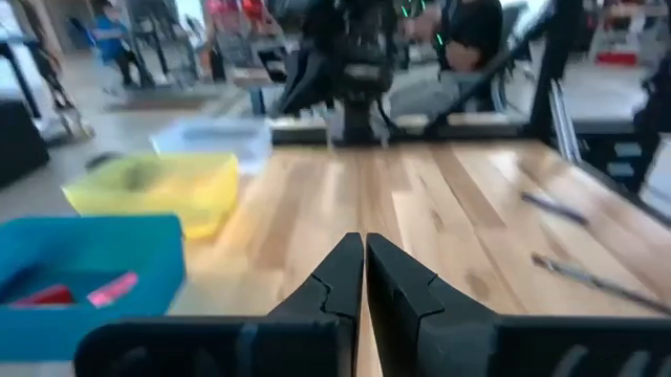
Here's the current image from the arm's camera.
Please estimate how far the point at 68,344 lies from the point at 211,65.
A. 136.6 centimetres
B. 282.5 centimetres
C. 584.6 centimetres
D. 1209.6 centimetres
C
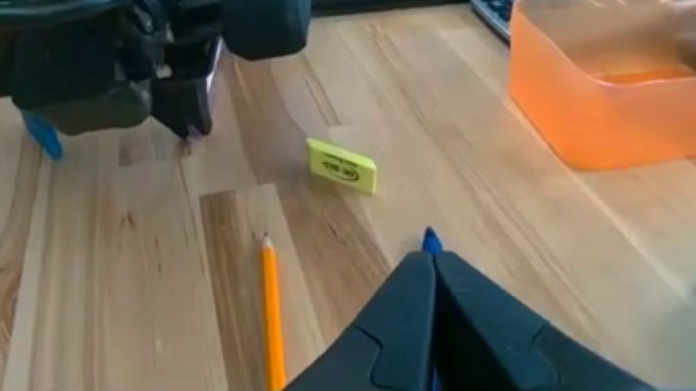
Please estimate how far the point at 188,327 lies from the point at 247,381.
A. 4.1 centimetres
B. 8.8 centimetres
A
